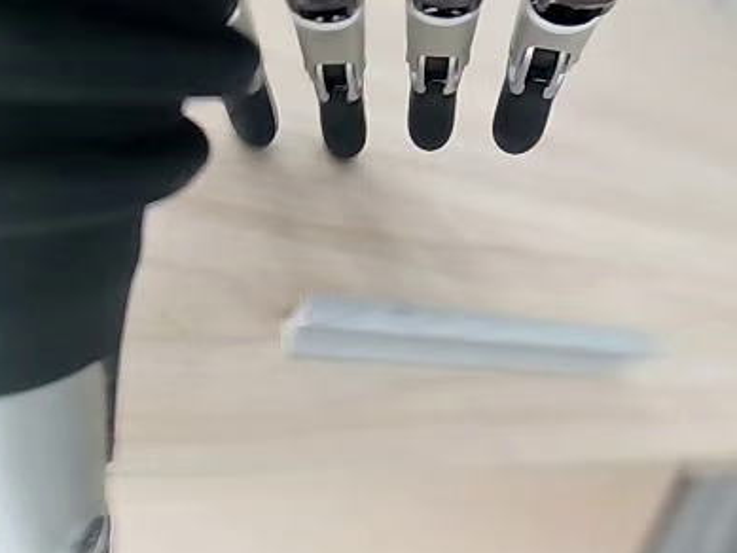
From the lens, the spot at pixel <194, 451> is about 10.4 centimetres away.
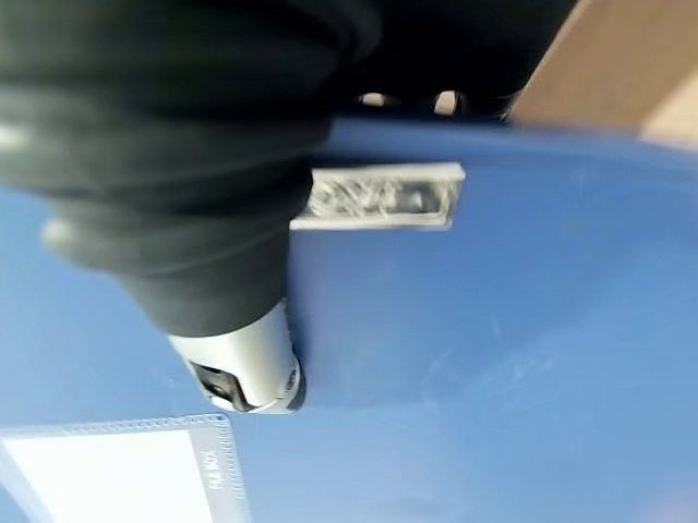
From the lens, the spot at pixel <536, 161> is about 8.6 centimetres away.
